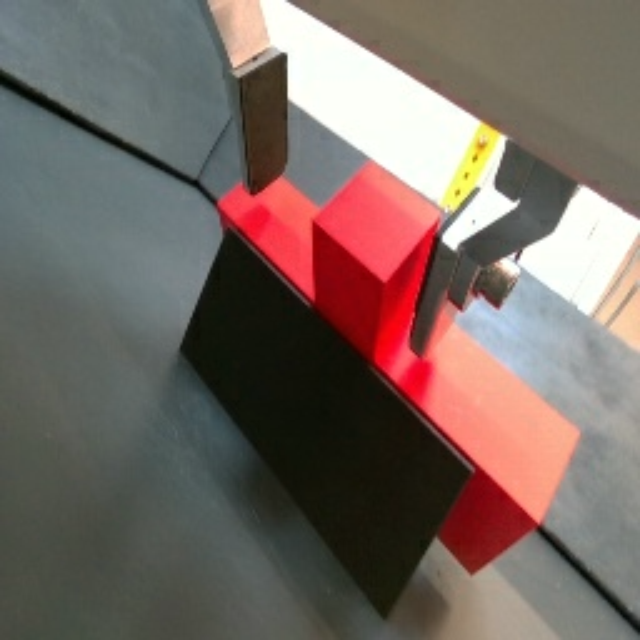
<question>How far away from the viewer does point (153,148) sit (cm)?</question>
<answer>43.9cm</answer>
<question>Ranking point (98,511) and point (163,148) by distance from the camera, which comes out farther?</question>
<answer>Point (163,148)</answer>
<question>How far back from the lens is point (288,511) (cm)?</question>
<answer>14.2cm</answer>
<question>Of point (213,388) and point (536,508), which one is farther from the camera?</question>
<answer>Point (213,388)</answer>
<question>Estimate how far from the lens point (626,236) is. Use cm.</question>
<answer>44.4cm</answer>
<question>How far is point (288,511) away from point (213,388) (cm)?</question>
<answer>5.3cm</answer>
